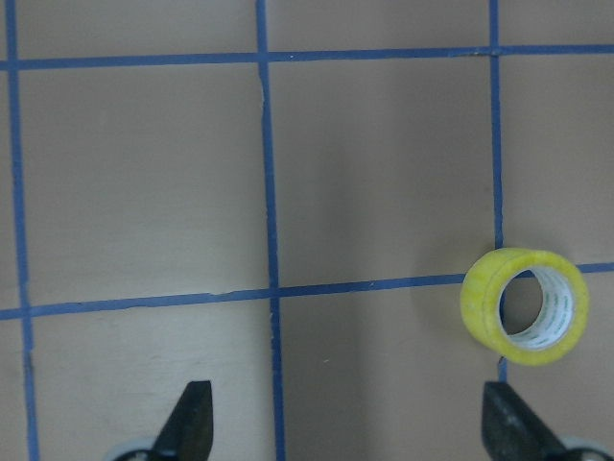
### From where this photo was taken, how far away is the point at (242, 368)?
18.0 in

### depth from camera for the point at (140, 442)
17.7 in

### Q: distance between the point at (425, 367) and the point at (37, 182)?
17.2 in

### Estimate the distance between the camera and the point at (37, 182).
17.0 in

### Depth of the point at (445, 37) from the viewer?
18.3 in

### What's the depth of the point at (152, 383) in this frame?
17.6 in

